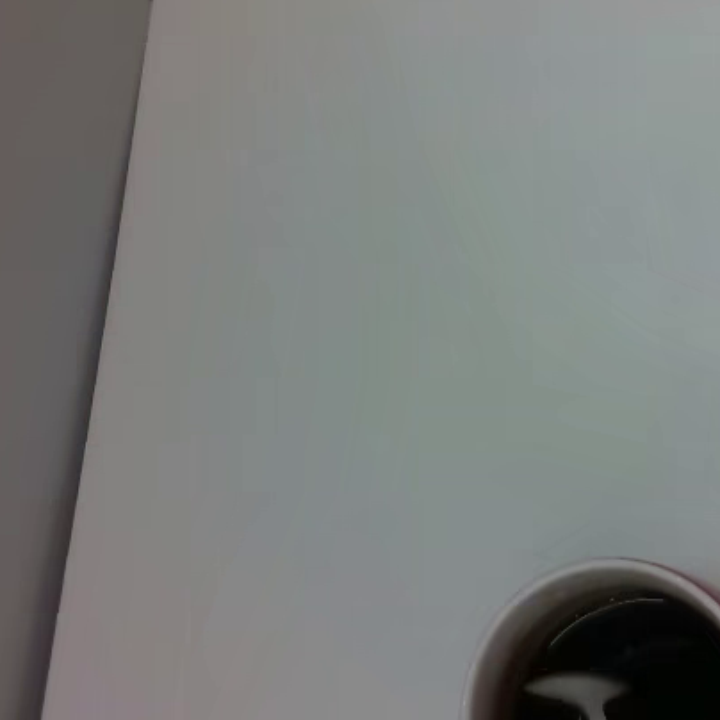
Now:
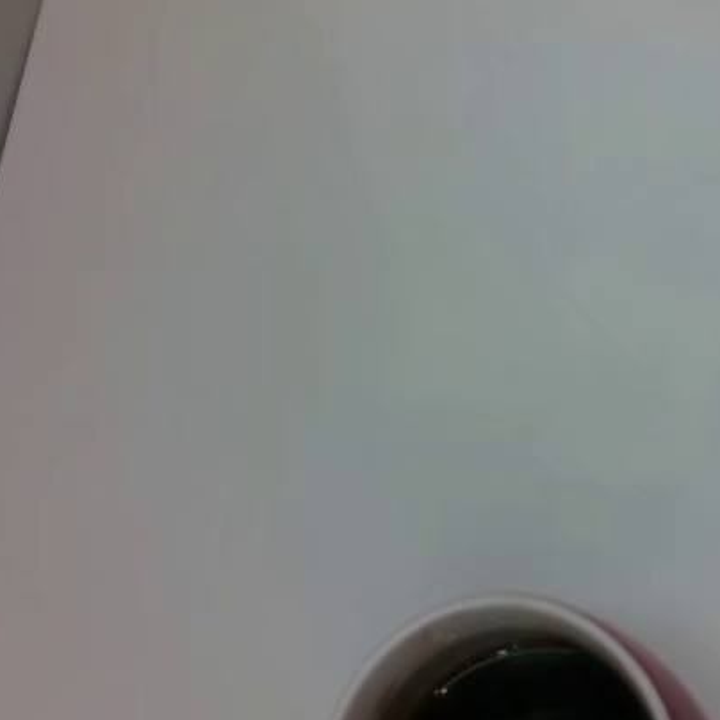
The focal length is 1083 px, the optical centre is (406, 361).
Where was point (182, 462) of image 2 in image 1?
[312, 456]
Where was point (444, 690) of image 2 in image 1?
[557, 643]
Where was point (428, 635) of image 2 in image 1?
[543, 597]
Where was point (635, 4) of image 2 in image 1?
[692, 18]
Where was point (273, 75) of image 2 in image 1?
[365, 103]
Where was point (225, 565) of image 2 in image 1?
[357, 544]
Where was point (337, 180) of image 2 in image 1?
[430, 197]
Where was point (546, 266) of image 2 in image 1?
[623, 266]
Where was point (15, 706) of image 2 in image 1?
[188, 670]
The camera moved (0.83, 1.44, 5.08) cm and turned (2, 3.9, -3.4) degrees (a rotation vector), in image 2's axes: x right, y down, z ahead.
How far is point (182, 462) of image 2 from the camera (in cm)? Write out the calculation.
Same point in image 1: (312, 456)
Lens distortion: small
Corrected for the turn = (312, 456) rotated by (-2, -3.9, 3.4) degrees = (230, 487)
Shift in x = 230 - 182 = 48 px
Pixels from centre = 230 - 406 = -176 px
Depth = (focal length · move right - pixels from centre · move ahead) / shift = (1083 · 0.83 - (-176) · 5.08) / 48 = (898.89 - (-894.08)) / 48 = 1792.97 / 48 = 37.4 cm
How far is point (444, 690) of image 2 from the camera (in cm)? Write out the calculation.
Same point in image 1: (557, 643)
Lens distortion: small
Corrected for the turn = (557, 643) rotated by (-2, -3.9, 3.4) degrees = (465, 688)
Shift in x = 465 - 444 = 21 px
Pixels from centre = 465 - 406 = 59 px
Depth = (focal length · move right - pixels from centre · move ahead) / shift = (1083 · 0.83 - 59 · 5.08) / 21 = (898.89 - 299.72) / 21 = 599.17 / 21 = 28.5 cm
